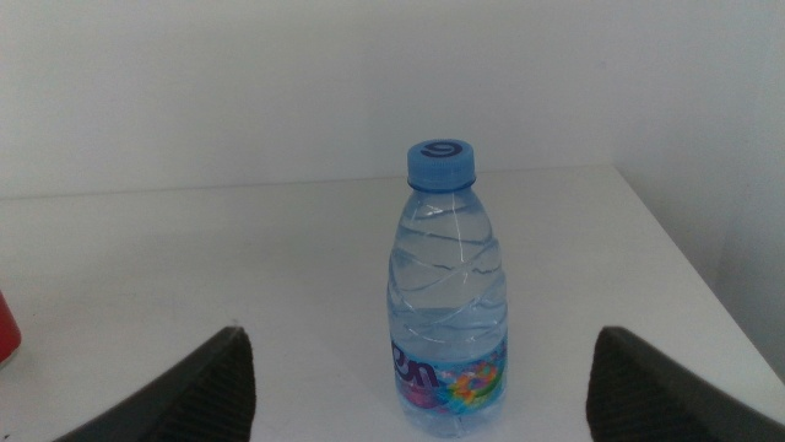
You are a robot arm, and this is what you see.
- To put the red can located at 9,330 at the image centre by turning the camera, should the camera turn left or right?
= left
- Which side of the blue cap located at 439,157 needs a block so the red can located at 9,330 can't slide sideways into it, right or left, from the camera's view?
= left
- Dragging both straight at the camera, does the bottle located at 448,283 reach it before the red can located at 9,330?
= yes
